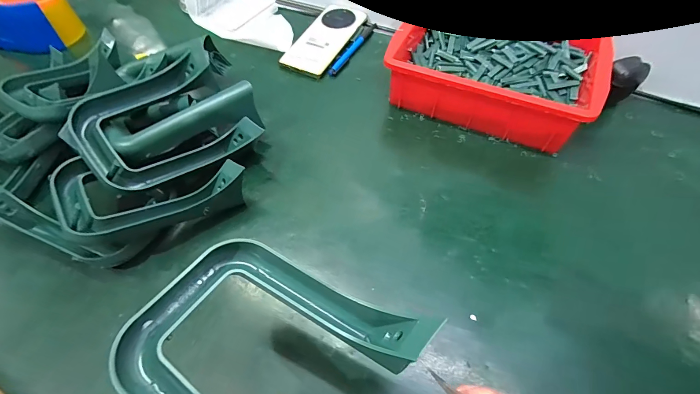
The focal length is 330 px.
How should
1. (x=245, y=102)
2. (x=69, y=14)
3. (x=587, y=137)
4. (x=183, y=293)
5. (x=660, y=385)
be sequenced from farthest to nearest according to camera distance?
(x=69, y=14)
(x=587, y=137)
(x=245, y=102)
(x=660, y=385)
(x=183, y=293)

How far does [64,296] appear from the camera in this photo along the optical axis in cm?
33.2

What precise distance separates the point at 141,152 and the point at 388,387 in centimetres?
33.0

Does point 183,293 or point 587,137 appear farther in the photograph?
point 587,137

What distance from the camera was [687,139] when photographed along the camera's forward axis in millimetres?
414

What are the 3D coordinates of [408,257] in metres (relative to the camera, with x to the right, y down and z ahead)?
(0.060, 0.062, 0.343)

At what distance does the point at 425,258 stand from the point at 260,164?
23.0 centimetres

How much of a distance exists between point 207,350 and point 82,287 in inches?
5.85

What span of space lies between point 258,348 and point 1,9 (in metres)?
0.646

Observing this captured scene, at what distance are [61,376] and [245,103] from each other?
0.309 m

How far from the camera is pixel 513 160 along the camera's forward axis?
405 mm

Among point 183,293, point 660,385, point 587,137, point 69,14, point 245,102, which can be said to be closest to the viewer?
point 183,293

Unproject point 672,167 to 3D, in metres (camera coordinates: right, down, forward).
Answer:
(0.381, -0.035, 0.394)

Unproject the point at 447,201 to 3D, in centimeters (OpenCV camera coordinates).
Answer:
(11.0, 0.5, 37.8)

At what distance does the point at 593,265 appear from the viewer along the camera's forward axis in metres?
0.336

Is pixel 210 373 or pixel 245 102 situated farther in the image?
pixel 245 102

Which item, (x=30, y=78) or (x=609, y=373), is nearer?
(x=609, y=373)

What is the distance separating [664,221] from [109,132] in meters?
0.593

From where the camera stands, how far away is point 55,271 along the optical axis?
1.144 feet

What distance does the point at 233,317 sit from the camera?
1.031 ft

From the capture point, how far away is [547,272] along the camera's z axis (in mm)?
329

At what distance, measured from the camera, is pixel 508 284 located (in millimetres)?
325

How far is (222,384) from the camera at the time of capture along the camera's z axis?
28.6 centimetres
